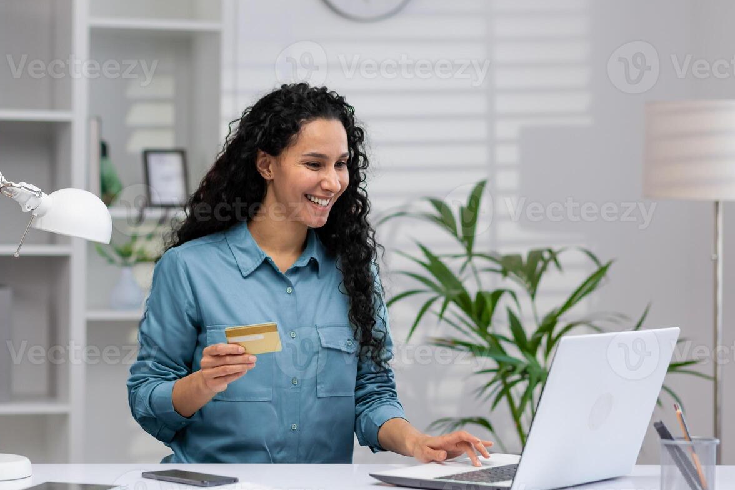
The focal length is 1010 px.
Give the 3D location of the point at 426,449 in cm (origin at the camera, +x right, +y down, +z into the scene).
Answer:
(10, 36, 179)

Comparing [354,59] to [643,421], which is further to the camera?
[354,59]

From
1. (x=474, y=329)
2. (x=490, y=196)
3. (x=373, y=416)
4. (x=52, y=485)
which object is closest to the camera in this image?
(x=52, y=485)

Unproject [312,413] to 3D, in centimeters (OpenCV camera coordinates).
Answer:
(-11, 34, 204)

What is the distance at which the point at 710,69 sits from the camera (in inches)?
142

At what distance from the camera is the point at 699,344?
3714mm

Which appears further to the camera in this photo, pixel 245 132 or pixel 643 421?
pixel 245 132

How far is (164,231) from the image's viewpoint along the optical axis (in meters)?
3.32

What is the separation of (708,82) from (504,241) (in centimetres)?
91

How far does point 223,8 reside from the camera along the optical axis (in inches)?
127

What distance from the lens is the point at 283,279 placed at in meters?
2.10

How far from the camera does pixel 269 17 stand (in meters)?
3.36

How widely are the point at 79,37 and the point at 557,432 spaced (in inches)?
80.6

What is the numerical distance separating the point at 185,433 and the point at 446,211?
4.36 ft

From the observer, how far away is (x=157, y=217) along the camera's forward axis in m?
3.19

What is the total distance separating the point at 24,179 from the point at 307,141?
1.60 metres

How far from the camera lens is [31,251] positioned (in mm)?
2985

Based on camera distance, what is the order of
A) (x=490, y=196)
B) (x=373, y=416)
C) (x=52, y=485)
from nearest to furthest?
1. (x=52, y=485)
2. (x=373, y=416)
3. (x=490, y=196)

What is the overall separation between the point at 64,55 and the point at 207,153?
1.79 ft

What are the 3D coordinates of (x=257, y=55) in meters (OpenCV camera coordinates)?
(-0.37, -0.63, 3.35)

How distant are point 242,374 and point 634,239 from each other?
2368 millimetres

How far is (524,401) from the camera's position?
302 cm

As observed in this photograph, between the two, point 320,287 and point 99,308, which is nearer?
point 320,287
